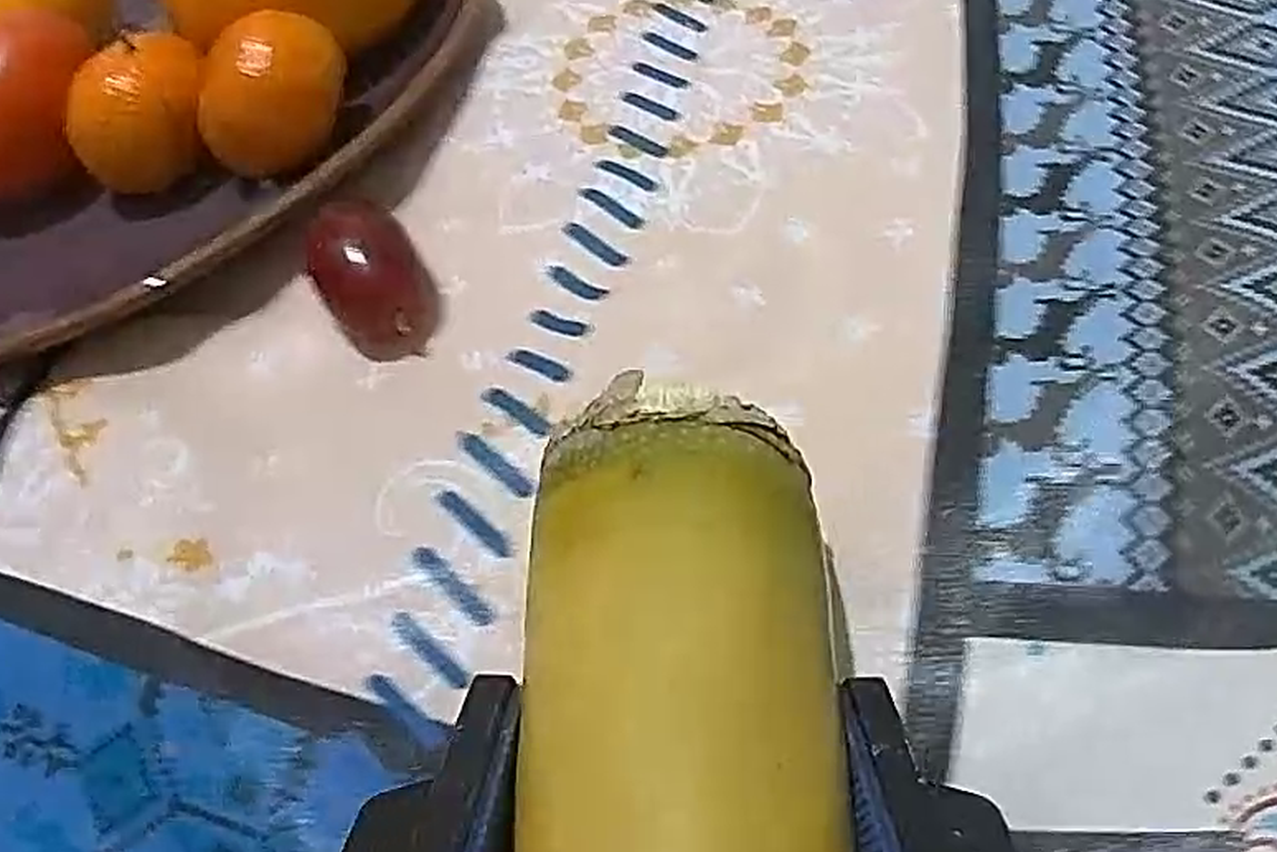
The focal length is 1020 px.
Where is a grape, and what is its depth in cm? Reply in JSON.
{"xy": [363, 266], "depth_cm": 16.5}
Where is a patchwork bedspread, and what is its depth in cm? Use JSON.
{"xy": [1225, 296], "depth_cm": 14.0}
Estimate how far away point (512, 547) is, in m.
0.14
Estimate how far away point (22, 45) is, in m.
0.19
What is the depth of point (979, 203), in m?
0.16
